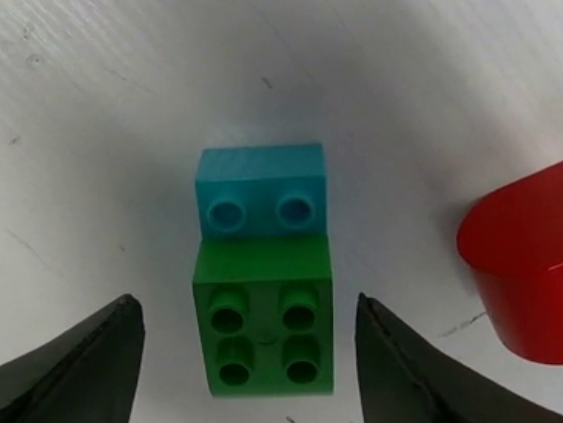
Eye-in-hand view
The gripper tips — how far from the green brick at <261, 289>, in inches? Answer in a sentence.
The gap between the jaw tips and the green brick at <261, 289> is about 0.6 inches.
